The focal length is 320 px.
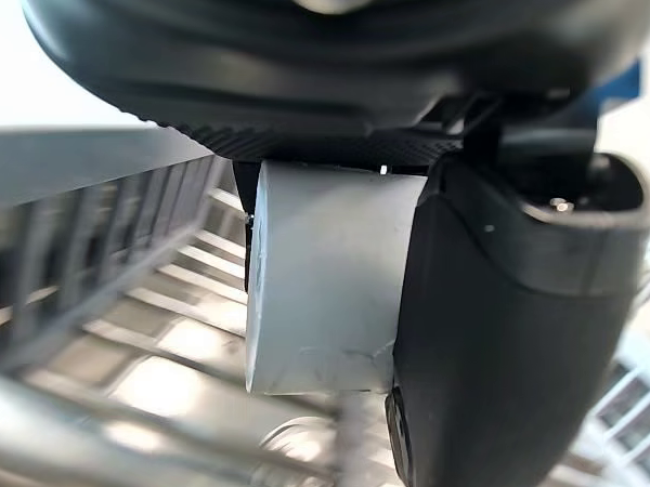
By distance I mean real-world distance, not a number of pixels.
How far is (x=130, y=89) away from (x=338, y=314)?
5.5 cm

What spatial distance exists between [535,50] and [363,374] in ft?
0.22

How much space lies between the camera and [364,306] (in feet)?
0.24

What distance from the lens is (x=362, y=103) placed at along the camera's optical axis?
4.7 cm

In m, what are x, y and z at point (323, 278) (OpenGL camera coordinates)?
(0.000, -0.008, -0.073)

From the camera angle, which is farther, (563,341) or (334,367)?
(334,367)

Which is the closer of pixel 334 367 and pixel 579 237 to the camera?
pixel 579 237

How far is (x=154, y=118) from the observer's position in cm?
5.8

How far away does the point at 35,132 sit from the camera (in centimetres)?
10.7

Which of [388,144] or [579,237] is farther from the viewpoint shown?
[388,144]

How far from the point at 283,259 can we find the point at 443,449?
4.9cm

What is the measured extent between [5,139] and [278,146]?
0.287 feet

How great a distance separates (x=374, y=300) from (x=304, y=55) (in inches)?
1.97

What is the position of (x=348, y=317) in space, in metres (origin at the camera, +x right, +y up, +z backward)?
(0.005, -0.017, -0.073)

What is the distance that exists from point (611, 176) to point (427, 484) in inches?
2.53

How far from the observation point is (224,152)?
0.08 metres

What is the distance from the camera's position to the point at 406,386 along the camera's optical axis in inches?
2.57

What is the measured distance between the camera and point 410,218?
0.08m

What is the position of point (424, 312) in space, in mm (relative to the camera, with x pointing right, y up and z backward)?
(19, -13, -59)

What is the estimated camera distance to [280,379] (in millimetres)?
74

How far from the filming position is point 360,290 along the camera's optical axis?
0.07m
